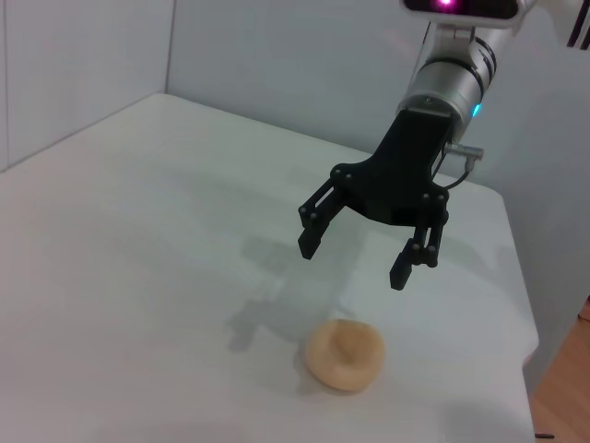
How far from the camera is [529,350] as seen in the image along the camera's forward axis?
1.856 feet

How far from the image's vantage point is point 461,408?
468mm

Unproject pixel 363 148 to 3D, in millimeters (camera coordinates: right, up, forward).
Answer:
(128, 130, 959)

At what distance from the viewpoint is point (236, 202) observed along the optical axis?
0.686 meters

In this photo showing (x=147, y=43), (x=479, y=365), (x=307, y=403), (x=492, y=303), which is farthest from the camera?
(x=147, y=43)

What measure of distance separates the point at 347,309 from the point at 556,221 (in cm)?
53.9

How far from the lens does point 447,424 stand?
17.72 inches

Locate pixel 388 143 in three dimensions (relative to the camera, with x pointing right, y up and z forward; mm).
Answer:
(77, 62, 436)

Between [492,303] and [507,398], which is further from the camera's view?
[492,303]

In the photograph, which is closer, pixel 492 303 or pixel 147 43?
pixel 492 303

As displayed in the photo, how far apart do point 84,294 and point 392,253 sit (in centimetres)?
35.2

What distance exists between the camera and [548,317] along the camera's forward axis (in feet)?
3.272

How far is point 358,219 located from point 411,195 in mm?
316

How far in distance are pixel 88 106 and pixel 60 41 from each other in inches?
4.50

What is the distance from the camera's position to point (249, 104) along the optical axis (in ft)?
3.183

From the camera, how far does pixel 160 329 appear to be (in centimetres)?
46.6

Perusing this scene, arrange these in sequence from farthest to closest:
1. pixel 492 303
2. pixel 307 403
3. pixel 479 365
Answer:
1. pixel 492 303
2. pixel 479 365
3. pixel 307 403

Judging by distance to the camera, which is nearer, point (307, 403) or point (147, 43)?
point (307, 403)

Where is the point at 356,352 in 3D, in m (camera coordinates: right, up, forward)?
(0.055, -0.104, 0.457)

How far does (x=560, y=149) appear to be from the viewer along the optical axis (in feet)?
2.878

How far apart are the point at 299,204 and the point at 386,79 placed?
12.19 inches

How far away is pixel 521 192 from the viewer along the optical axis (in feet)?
3.012

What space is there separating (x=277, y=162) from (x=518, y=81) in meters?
0.383
